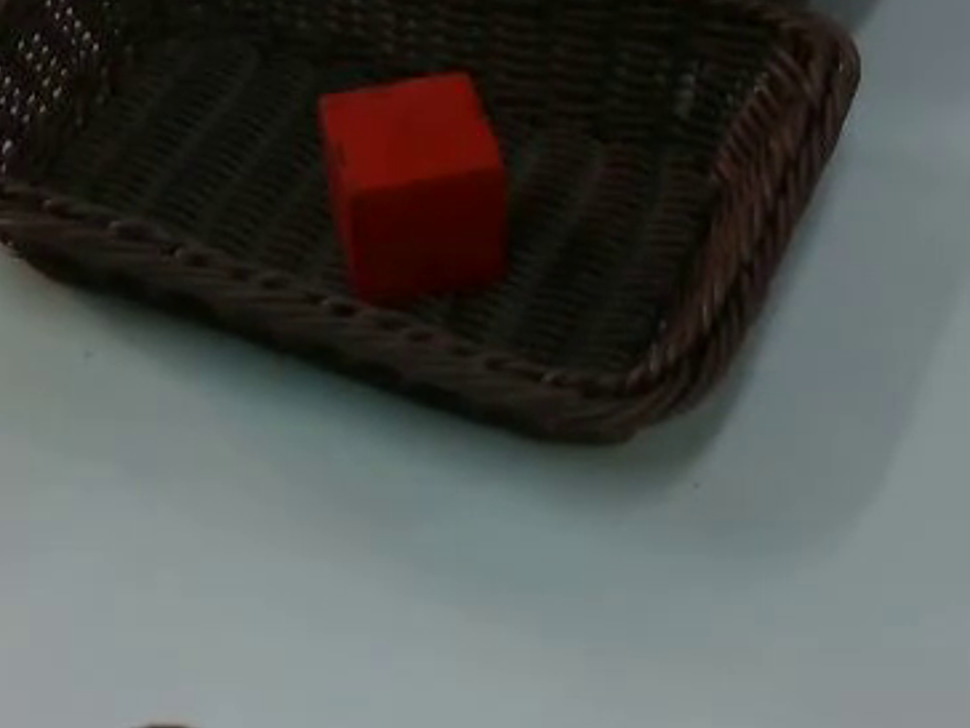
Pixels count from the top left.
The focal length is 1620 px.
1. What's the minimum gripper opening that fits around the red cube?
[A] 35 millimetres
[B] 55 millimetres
[B] 55 millimetres
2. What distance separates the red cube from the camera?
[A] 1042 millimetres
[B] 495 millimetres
[B] 495 millimetres
